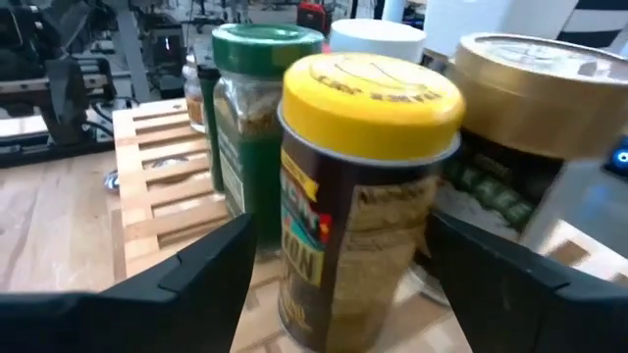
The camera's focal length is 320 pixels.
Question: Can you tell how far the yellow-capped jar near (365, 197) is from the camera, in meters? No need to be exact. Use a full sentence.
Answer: The z-distance from the camera to the yellow-capped jar near (365, 197) is 0.08 meters.

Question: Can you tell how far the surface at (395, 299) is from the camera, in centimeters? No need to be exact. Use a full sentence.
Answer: The estimated depth of the surface at (395, 299) from the camera is 15 centimeters.

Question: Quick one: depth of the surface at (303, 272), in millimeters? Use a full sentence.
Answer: Seen from the camera, the surface at (303, 272) lies at a depth of 104 millimeters.

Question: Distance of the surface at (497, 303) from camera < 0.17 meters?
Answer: yes

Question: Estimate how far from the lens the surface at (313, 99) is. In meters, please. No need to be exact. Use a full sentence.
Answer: In camera coordinates, the surface at (313, 99) has a depth of 0.07 meters.

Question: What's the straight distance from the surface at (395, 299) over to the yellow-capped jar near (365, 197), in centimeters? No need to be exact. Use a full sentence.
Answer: The straight-line distance between the surface at (395, 299) and the yellow-capped jar near (365, 197) is 10 centimeters.

